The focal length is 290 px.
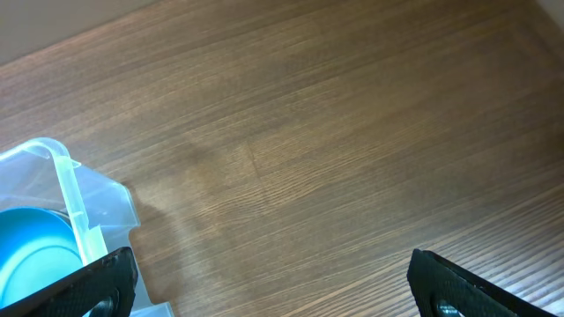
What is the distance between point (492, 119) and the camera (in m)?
0.385

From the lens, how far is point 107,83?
0.436 meters

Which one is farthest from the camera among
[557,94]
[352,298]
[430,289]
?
[557,94]

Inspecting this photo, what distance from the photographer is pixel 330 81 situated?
41.5 cm

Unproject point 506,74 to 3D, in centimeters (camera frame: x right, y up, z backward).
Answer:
(32.2, 11.8, -40.2)

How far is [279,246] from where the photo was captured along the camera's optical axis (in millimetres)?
358

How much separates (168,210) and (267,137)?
0.539 feet

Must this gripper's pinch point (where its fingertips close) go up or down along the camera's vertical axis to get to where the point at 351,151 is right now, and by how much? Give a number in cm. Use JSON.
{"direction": "up", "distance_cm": 4.2}

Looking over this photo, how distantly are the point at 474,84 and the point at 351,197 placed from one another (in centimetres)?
24.2

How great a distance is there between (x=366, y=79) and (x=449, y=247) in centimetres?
24.7

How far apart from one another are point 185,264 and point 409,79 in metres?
0.395

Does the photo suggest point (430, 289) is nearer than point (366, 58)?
Yes

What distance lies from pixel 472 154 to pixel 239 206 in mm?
315

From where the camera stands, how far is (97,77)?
439 millimetres

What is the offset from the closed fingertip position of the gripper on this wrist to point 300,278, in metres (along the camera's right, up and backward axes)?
(0.026, -0.113, -0.252)

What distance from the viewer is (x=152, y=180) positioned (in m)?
0.391

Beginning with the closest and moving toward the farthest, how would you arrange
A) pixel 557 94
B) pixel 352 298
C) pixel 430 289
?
pixel 430 289 < pixel 352 298 < pixel 557 94

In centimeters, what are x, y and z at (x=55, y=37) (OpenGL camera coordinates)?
(-35.7, 19.2, -45.2)

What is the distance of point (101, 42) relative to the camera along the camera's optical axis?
0.456 meters

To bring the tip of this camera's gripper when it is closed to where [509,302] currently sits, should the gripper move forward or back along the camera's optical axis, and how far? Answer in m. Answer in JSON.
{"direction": "back", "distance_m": 0.035}

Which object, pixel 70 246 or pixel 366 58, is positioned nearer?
pixel 70 246

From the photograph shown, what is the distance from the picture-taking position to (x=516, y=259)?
0.338 metres

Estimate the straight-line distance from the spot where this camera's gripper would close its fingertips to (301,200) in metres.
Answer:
0.279

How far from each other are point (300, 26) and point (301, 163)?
219mm

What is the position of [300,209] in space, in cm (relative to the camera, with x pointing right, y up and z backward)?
(2.8, -6.7, -36.9)

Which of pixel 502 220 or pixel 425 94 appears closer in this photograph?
pixel 502 220

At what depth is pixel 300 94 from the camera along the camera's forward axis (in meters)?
0.412
